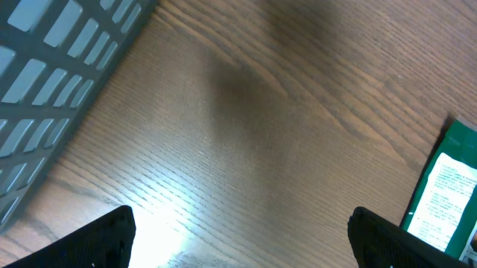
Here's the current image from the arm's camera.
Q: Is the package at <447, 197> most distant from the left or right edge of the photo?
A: left
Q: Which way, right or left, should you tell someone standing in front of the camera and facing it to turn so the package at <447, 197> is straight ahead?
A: left
